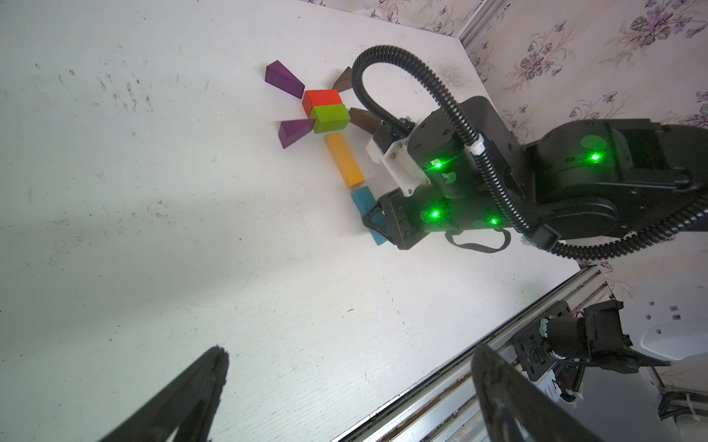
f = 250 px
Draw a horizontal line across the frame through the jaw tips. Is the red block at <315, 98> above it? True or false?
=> True
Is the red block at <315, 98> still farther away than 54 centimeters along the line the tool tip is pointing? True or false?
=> False
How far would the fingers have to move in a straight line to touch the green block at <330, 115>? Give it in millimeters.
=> 377 millimeters
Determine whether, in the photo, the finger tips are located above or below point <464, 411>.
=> Above
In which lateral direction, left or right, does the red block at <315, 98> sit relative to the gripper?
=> Left
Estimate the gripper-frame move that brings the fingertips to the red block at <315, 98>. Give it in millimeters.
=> 55 millimeters left, then 66 millimeters up, then 383 millimeters forward
